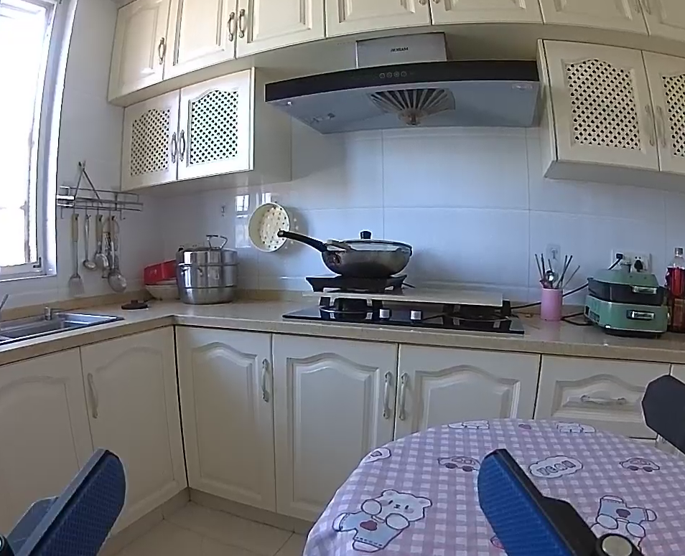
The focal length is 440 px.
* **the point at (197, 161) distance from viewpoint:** 177 cm.
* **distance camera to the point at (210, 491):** 152 cm.
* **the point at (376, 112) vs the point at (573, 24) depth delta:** 47 cm.
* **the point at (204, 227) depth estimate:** 214 cm.
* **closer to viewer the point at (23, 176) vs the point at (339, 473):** The point at (339, 473).
